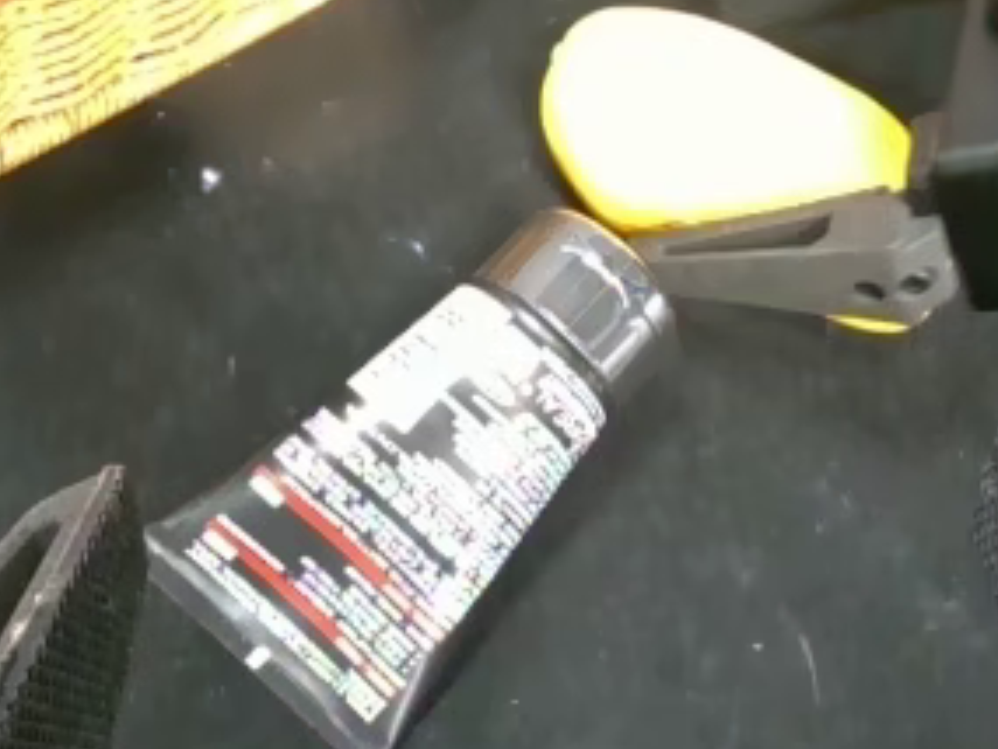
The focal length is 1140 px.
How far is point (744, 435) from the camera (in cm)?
30.6
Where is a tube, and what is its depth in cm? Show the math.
Location: (330, 561)
Endpoints: (247, 667), (632, 256)
Span in pixels = sqrt((632 - 247)^2 + (667 - 256)^2) = 563 px
True span ≈ 13.1 cm
Depth = focal length * true span / span in pixels = 1140 * 13.1 / 563 = 26.5 cm
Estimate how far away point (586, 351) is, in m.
0.258
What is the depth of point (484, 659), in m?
0.273
